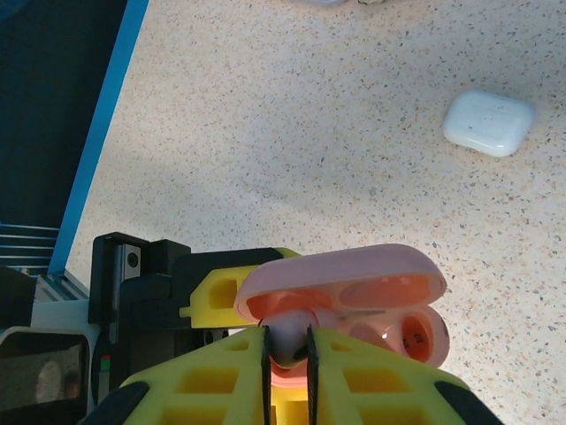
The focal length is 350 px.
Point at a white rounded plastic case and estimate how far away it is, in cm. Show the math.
Location: (488, 122)
Edges: (478, 150), (497, 94)
Size in pixels = √((497 − 478)² + (150 − 94)²) = 59 px
Actual size ≈ 4.4 cm
Distance = focal length × actual size / size in pixels = 350 × 4.4 / 59 = 26.1 cm
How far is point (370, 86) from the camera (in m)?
0.338
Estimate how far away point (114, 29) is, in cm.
59.3
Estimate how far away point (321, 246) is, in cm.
34.5
